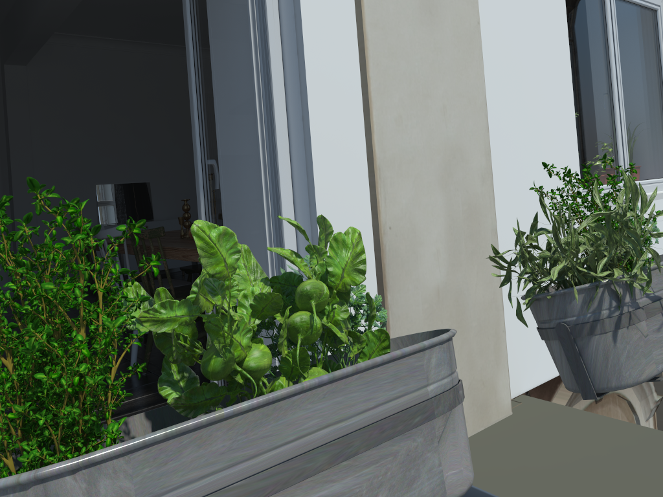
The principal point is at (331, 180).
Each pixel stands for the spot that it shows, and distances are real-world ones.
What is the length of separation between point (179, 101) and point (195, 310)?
7.85m

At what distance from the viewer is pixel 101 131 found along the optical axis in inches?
286

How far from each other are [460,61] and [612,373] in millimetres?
1567

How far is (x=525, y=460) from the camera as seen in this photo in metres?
1.89

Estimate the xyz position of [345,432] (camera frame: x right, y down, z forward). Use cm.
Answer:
(1, 22, 49)

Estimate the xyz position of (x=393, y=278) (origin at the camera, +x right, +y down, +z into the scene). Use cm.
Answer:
(21, 33, 190)

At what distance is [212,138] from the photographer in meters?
14.4

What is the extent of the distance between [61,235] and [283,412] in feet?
23.7

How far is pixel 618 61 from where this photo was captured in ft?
11.5

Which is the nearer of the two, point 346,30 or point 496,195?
point 346,30

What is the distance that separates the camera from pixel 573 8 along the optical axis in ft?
10.6

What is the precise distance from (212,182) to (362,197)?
490 inches

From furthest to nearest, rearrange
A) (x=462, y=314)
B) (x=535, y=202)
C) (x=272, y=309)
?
(x=535, y=202) > (x=462, y=314) > (x=272, y=309)

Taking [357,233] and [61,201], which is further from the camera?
[357,233]

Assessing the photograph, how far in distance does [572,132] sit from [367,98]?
1466 mm

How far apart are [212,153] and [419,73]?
1269 cm

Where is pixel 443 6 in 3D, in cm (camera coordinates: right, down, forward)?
(42, -66, 215)

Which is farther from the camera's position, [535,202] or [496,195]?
[535,202]

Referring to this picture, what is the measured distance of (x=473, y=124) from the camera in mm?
2223

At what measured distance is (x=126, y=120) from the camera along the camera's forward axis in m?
7.48

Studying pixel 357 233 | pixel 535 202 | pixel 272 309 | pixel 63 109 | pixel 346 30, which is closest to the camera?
pixel 272 309

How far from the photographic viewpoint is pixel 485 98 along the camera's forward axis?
228 cm

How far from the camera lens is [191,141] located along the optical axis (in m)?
8.03
